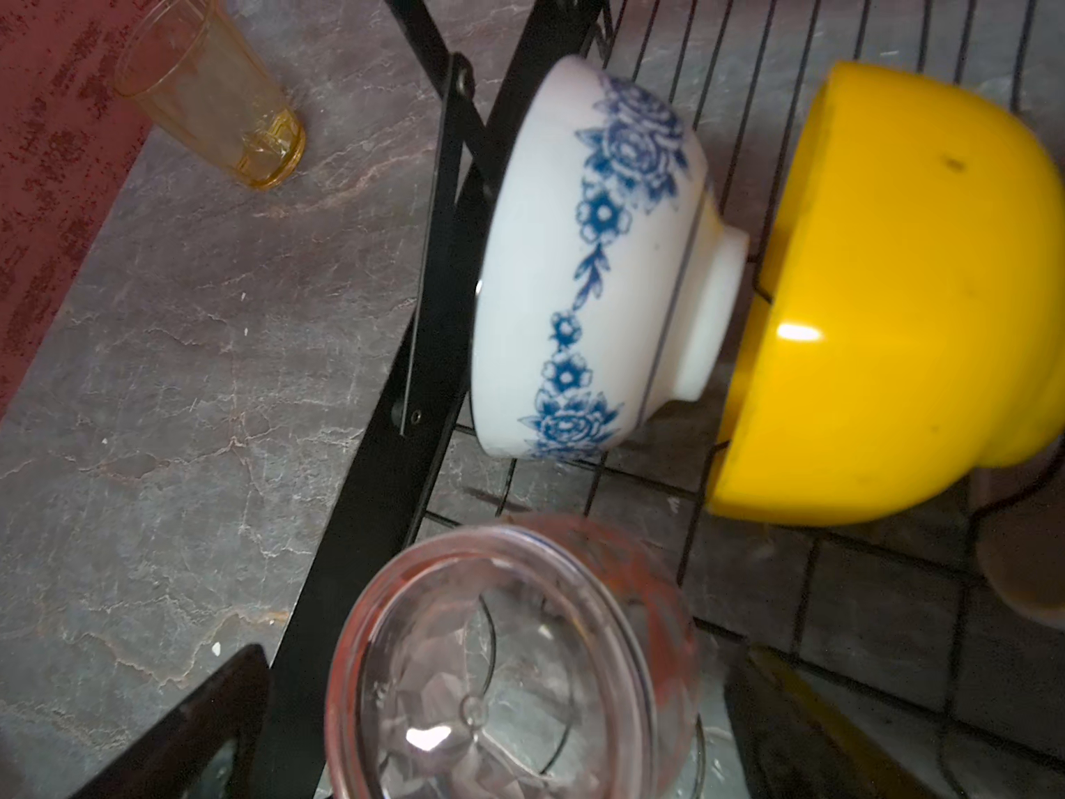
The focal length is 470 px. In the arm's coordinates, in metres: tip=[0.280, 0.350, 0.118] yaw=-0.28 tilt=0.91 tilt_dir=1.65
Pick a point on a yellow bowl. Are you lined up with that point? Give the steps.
Yellow bowl: pixel (925, 353)
Where the gripper would land if it went straight down: (486, 675)
Offset right in the picture ≈ 0.084 m
Offset up in the picture ≈ 0.050 m
Picture right, in the arm's axes = (cos(yaw), sin(yaw)) = (cos(-0.28), sin(-0.28)) = (0.961, -0.276)
Picture up, in the arm's axes = (-sin(yaw), cos(yaw)) = (0.276, 0.961)
Move = offset right × picture right + offset up × picture up = 0.084 × (0.961, -0.276) + 0.050 × (0.276, 0.961) = (0.095, 0.025) m
New position = tip + move = (0.280, 0.350) + (0.095, 0.025) = (0.375, 0.375) m
Length of the move = √(0.095² + 0.025²) = 0.098 m
Lined up (within 0.02 m)? 0.098 ≥ 0.02, so no
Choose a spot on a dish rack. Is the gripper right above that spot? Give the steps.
Dish rack: pixel (419, 434)
Where the gripper would land if it went straight down: (486, 675)
Offset right in the picture ≈ -0.051 m
Offset up in the picture ≈ 0.070 m
Picture right, in the arm's axes = (cos(yaw), sin(yaw)) = (cos(-0.28), sin(-0.28)) = (0.961, -0.276)
Picture up, in the arm's axes = (-sin(yaw), cos(yaw)) = (0.276, 0.961)
Move = offset right × picture right + offset up × picture up = -0.051 × (0.961, -0.276) + 0.070 × (0.276, 0.961) = (-0.030, 0.081) m
New position = tip + move = (0.280, 0.350) + (-0.030, 0.081) = (0.250, 0.431) m
Length of the move = √((-0.030)² + 0.081²) = 0.086 m
Lined up (within 0.02 m)? 0.086 ≥ 0.02, so no
